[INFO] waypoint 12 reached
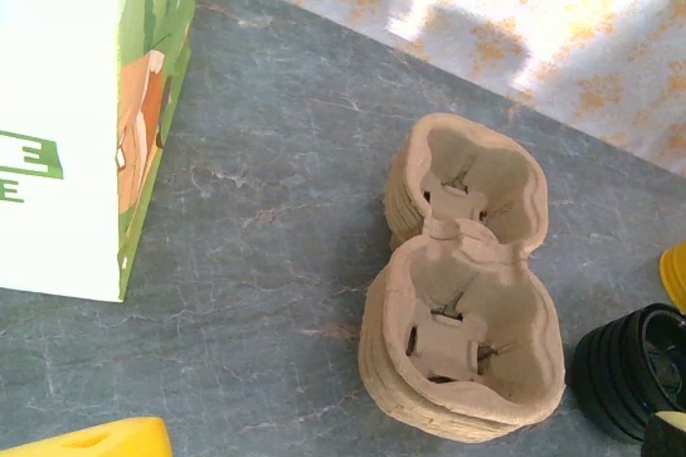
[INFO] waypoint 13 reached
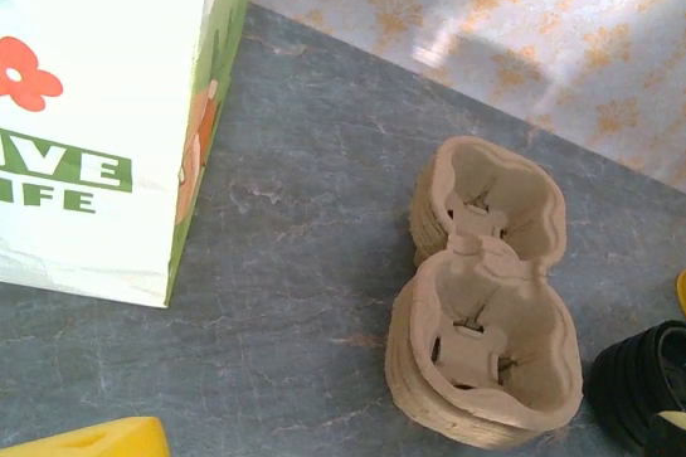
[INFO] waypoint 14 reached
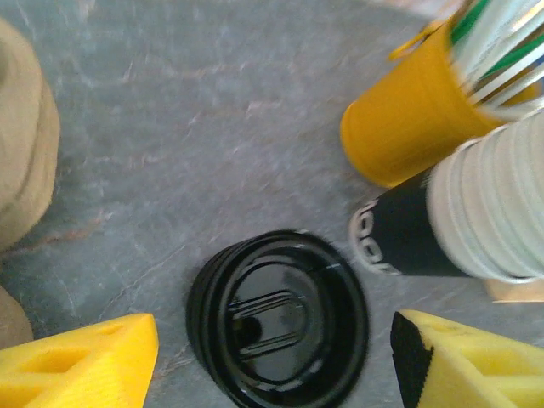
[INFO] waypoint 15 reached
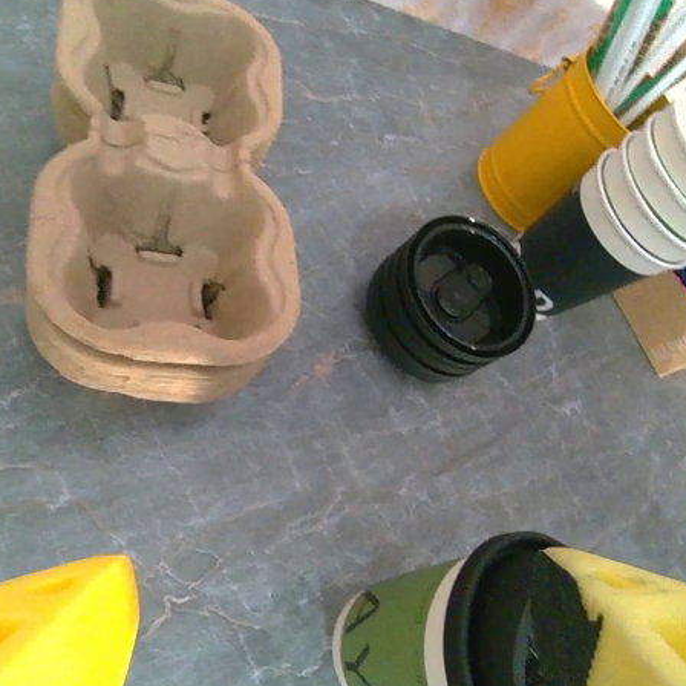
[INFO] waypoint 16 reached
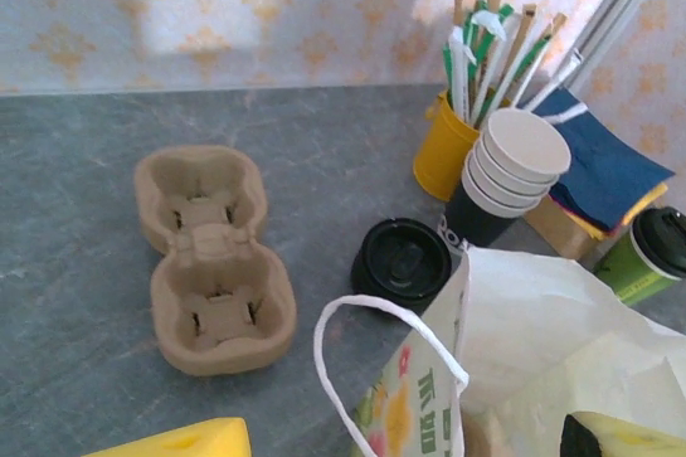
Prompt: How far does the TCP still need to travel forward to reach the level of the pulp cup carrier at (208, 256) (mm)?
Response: 294

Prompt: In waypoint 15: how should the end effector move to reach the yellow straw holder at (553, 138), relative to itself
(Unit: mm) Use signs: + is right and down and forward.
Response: (+159, -28, +391)

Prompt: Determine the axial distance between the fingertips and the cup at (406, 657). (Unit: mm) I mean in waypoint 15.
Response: 89

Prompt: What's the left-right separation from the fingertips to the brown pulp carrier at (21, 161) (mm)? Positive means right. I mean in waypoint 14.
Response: -97

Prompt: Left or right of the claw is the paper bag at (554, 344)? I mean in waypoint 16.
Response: right

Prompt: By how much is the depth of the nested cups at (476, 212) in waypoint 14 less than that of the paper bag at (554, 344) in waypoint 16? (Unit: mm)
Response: 142

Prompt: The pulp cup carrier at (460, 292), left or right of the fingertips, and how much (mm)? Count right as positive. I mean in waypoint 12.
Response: +35

